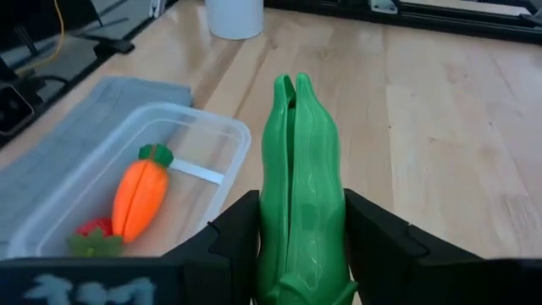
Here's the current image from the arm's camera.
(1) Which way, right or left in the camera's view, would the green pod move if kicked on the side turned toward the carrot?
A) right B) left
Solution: A
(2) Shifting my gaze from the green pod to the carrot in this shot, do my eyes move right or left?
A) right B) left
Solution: B
